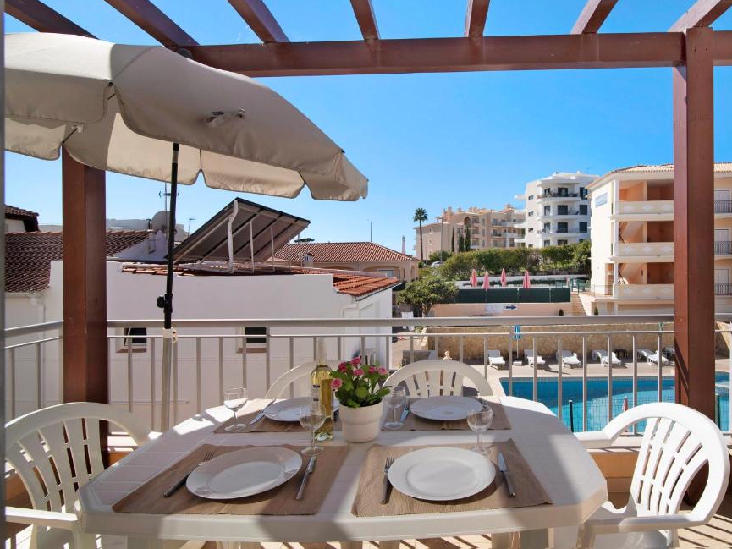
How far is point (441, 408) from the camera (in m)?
1.710
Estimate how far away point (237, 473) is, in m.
1.203
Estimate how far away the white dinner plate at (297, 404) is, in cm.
170.6
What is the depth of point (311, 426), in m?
1.340
